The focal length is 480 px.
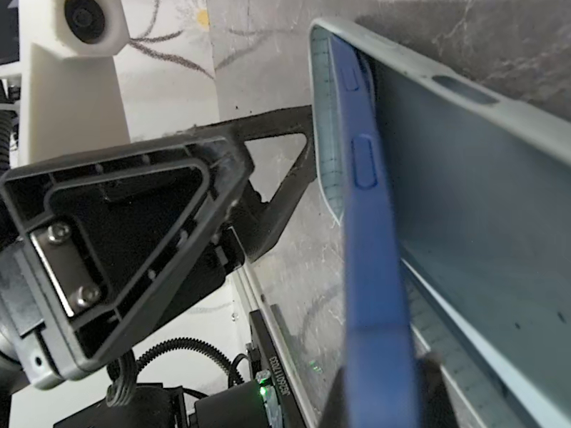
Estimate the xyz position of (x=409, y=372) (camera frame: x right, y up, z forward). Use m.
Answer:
(0.016, -0.018, 0.062)

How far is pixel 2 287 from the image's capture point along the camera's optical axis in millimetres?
193

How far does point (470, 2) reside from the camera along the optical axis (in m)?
0.10

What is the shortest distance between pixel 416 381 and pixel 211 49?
2.021 feet

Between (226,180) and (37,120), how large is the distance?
0.301 feet

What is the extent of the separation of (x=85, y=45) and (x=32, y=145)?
0.04m

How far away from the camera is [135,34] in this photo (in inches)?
23.78

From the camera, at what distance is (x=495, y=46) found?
96 mm

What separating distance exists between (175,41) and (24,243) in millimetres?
483

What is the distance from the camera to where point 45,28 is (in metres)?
0.21

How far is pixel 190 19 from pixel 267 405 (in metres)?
0.42

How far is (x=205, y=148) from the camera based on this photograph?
0.531 ft

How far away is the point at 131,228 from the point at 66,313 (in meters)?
0.03

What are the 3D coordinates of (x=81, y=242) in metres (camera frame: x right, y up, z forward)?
(-0.065, -0.007, 0.186)

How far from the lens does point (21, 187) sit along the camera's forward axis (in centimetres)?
18.3

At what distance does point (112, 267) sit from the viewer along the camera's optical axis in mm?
184

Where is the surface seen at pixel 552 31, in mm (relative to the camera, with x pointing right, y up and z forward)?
(50, 32, 80)

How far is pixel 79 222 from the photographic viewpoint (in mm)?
182
